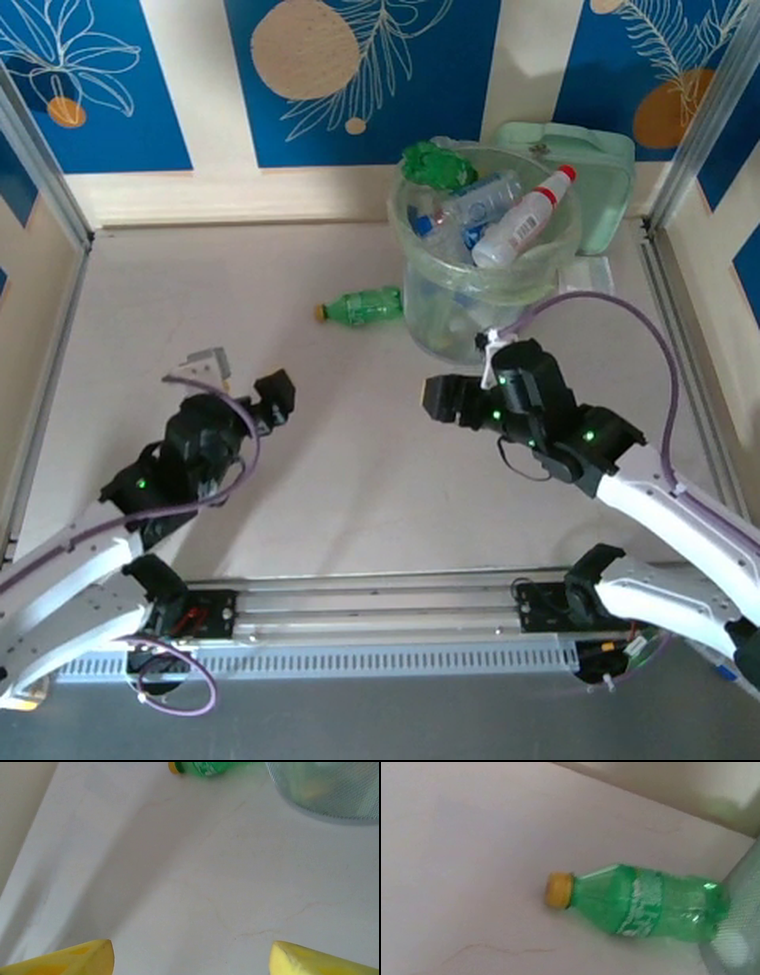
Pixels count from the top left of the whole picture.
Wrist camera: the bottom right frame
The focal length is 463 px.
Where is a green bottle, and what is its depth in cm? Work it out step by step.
Position in the image: (637, 903)
Opposite edges: (546, 887), (724, 917)
Span in the image = √((724 - 546)² + (917 - 887)²) = 181 px
Real span ≈ 16.2 cm
Depth = focal length × real span / span in the image = 463 × 16.2 / 181 = 41.4 cm
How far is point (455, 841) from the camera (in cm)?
40.5
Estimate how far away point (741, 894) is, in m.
0.410
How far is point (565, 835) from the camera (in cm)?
47.8
